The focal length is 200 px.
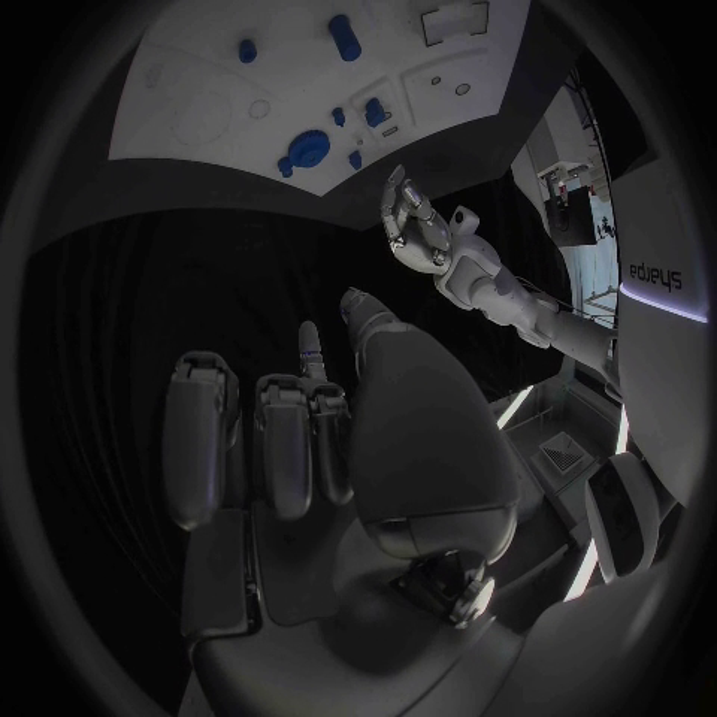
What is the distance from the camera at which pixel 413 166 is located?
0.381 m

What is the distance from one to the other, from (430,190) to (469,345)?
79.1 centimetres

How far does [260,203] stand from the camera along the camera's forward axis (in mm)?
325

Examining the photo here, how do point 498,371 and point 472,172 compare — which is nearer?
point 472,172

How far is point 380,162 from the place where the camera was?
1.102 feet

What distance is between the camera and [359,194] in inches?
18.47

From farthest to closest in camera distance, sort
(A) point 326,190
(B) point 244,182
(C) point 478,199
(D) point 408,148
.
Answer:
1. (C) point 478,199
2. (A) point 326,190
3. (D) point 408,148
4. (B) point 244,182

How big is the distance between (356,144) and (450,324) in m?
0.967

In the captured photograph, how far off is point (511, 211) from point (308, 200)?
4.334ft

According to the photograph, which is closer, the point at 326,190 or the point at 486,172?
the point at 326,190

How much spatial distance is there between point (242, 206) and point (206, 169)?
0.448 feet

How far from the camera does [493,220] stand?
94.5 cm

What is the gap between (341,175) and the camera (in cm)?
34.2

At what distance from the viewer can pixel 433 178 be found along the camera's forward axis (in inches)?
18.33

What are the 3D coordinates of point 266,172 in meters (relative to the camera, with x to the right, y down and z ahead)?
(-0.139, -0.236, 0.242)

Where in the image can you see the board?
[194,76]

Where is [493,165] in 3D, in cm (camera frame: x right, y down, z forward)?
(40.8, -46.0, 39.4)

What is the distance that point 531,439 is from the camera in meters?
2.162
